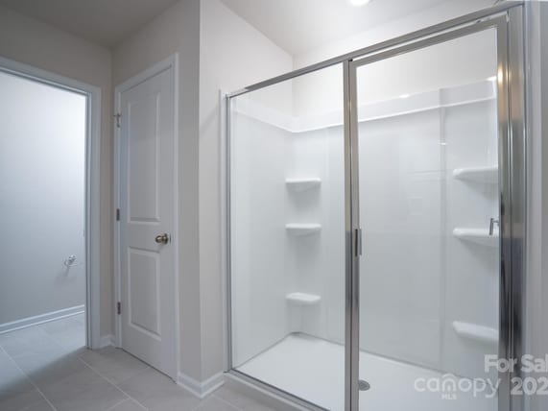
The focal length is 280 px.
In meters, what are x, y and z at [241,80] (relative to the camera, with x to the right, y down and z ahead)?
(-0.23, -0.88, 1.97)

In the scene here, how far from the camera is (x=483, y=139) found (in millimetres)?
1566

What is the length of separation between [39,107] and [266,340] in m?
3.18

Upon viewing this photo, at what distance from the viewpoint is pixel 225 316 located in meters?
1.83

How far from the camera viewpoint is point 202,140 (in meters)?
1.72

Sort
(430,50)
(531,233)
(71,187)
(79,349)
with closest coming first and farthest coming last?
(531,233)
(430,50)
(79,349)
(71,187)

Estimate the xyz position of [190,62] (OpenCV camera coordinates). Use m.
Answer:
(-0.51, -0.88, 1.73)

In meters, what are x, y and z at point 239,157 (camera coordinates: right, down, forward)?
(-0.24, -0.34, 1.94)

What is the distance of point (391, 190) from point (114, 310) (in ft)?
7.65

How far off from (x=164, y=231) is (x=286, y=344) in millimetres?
1271

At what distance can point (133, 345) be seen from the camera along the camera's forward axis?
83.0 inches

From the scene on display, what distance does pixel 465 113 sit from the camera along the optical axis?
165 centimetres

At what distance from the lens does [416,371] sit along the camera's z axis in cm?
173

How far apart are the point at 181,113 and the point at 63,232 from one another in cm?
226

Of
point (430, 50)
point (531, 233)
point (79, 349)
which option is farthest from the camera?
point (79, 349)

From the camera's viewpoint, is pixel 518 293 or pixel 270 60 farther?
pixel 270 60

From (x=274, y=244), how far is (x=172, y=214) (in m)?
0.82

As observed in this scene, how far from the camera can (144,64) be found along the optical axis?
204cm

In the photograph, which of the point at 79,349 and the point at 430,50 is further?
the point at 79,349

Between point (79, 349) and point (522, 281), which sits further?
point (79, 349)

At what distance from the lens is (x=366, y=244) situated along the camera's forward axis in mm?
1879

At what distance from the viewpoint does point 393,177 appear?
1.86m

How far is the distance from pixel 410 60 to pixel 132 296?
2.62 m
